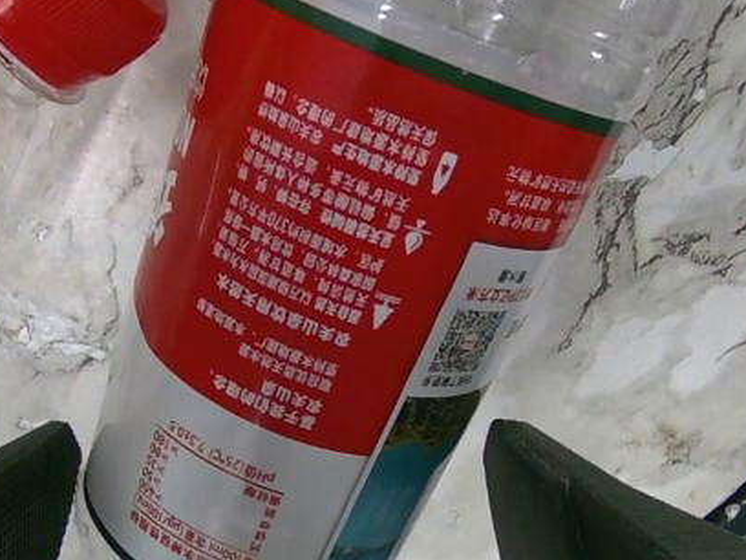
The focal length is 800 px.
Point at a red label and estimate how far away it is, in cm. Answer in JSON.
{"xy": [361, 163], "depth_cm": 9.3}
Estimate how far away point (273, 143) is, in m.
0.10
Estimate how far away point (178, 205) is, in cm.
10.8
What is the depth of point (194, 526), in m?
0.12
